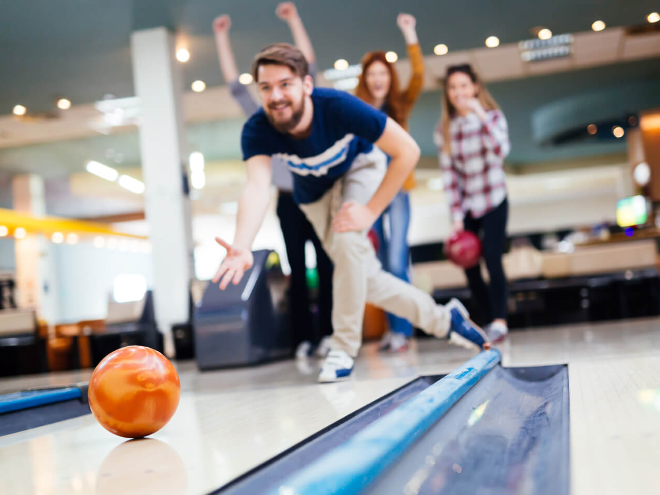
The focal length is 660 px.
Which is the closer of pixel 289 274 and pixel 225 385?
pixel 225 385

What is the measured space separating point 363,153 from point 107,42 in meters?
3.87

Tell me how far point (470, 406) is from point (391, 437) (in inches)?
23.7

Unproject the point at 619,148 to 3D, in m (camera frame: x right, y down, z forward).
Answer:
(6.35, -2.18, 14.48)

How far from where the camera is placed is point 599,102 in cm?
1019

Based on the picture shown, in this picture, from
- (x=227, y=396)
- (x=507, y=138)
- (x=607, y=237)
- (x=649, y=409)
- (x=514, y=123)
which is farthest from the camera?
(x=514, y=123)

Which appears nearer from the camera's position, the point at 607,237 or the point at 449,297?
the point at 449,297

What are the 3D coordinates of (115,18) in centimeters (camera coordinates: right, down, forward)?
(-169, -181, 517)

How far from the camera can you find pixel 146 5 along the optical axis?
16.5 feet

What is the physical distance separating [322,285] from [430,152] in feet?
31.0

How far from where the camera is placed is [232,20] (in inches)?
214

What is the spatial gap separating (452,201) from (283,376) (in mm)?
1415

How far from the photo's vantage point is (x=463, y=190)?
3.58 metres

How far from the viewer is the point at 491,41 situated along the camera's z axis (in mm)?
6485

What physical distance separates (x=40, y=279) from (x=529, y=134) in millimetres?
9347

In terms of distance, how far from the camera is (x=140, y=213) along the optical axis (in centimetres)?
1572

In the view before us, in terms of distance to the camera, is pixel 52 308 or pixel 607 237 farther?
pixel 52 308

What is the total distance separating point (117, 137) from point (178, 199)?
440 cm

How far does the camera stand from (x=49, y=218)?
1380cm

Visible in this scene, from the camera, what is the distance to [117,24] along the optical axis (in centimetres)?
528

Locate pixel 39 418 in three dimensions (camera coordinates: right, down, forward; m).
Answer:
(-0.90, 0.53, 2.02)

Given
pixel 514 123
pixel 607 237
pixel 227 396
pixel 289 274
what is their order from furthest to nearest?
1. pixel 514 123
2. pixel 607 237
3. pixel 289 274
4. pixel 227 396

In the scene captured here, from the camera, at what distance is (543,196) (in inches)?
763
